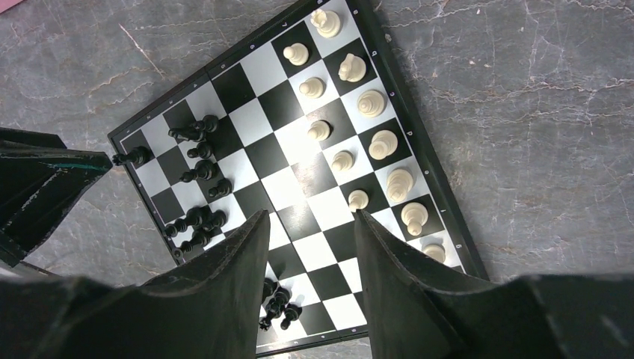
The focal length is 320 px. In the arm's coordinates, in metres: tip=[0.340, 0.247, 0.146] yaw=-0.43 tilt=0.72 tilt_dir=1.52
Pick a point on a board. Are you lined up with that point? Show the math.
Board: at (274, 164)
Going straight down, the gripper lands at: (358, 171)
Offset right in the picture ≈ -0.073 m
Offset up in the picture ≈ 0.003 m
Picture right, in the arm's axes = (cos(yaw), sin(yaw)) = (cos(-0.43), sin(-0.43)) = (0.909, -0.417)
Picture up, in the arm's axes = (-sin(yaw), cos(yaw)) = (0.417, 0.909)
Move = offset right * picture right + offset up * picture up = -0.073 * (0.909, -0.417) + 0.003 * (0.417, 0.909) = (-0.065, 0.033) m
Target = tip + move = (0.340, 0.247) + (-0.065, 0.033) = (0.275, 0.280) m
Distance to move = sqrt((-0.065)^2 + 0.033^2) = 0.073 m
Lined up (within 0.02 m)? 0.073 >= 0.02, so no
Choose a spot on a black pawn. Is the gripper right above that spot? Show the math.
Black pawn: at (223, 188)
Going straight down, the gripper lands at: (358, 171)
Offset right in the picture ≈ -0.121 m
Offset up in the picture ≈ -0.020 m
Picture right, in the arm's axes = (cos(yaw), sin(yaw)) = (cos(-0.43), sin(-0.43)) = (0.909, -0.417)
Picture up, in the arm's axes = (-sin(yaw), cos(yaw)) = (0.417, 0.909)
Move = offset right * picture right + offset up * picture up = -0.121 * (0.909, -0.417) + (-0.020) * (0.417, 0.909) = (-0.118, 0.032) m
Target = tip + move = (0.340, 0.247) + (-0.118, 0.032) = (0.222, 0.279) m
Distance to move = sqrt((-0.118)^2 + 0.032^2) = 0.122 m
Lined up (within 0.02 m)? 0.122 >= 0.02, so no
